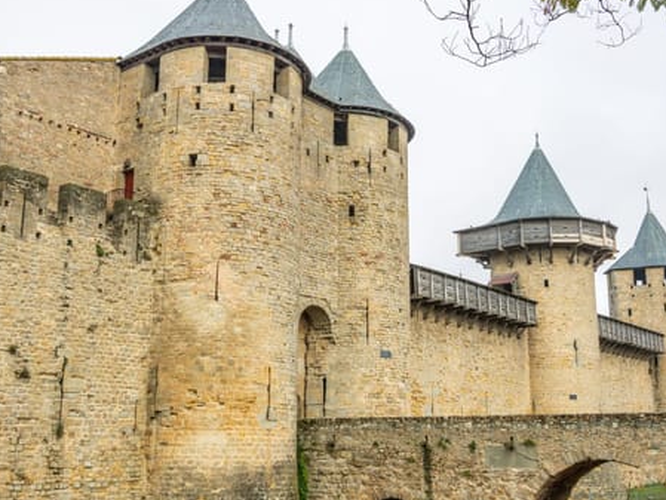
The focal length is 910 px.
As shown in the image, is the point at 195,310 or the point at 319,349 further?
the point at 319,349

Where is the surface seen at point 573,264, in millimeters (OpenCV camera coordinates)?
(8740, 540, 32920)

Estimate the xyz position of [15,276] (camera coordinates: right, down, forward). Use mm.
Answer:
(-5800, 488, 16596)

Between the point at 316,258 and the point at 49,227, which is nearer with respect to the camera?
the point at 49,227

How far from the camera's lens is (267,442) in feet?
62.2

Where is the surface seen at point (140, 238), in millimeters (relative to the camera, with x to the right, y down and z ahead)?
(-4075, -251, 19180)

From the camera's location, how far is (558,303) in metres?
32.5

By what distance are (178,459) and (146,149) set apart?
6898 mm

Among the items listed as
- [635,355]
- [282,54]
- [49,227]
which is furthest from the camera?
[635,355]

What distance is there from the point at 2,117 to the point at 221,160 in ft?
15.0

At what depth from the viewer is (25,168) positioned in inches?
748

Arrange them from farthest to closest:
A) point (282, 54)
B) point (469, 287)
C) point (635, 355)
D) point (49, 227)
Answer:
point (635, 355) > point (469, 287) > point (282, 54) > point (49, 227)

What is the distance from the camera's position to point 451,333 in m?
28.1

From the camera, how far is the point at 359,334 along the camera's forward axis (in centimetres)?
2301

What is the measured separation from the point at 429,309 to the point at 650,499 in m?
12.0

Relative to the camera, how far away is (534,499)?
701 inches

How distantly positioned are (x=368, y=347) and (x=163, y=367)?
612 centimetres

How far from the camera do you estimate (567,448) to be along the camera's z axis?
1771 centimetres

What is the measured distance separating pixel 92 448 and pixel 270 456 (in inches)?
145

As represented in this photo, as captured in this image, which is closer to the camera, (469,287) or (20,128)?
(20,128)

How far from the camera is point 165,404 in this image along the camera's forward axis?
18538 mm

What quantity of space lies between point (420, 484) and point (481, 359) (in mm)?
10789

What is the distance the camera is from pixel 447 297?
27326 mm
